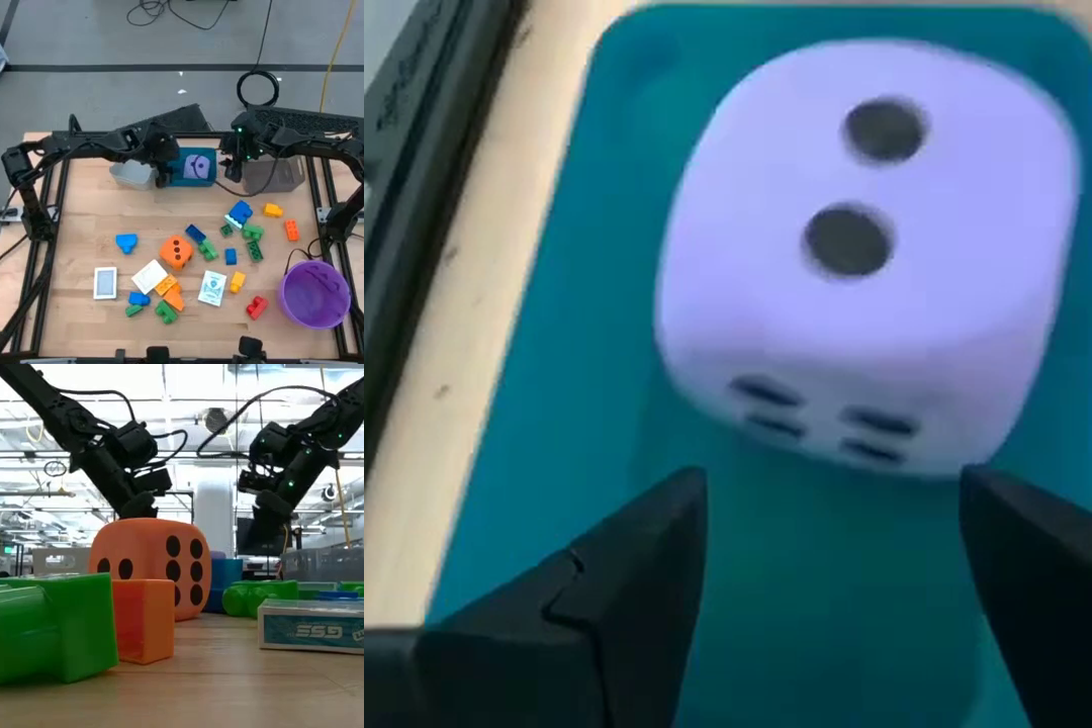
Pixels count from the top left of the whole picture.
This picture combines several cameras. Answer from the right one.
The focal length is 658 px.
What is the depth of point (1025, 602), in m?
0.084
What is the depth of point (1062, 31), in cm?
15.2
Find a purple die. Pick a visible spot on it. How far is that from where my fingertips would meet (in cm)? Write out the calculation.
Where the fingertips would meet: pixel (830, 485), depth ≈ 11.0 cm
Purple die: pixel (865, 260), depth ≈ 12.1 cm
Ahead = object depth - fingertip depth = 12.1 - 11.0 = 1.1 cm
Right of the fingertips ≈ 0.7 cm
Down from the fingertips ≈ -4.0 cm
Distance = √(ahead² + right² + down²) = √(1.1² + 0.7² + (-4.0)²) = 4.2 cm
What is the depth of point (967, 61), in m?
0.136
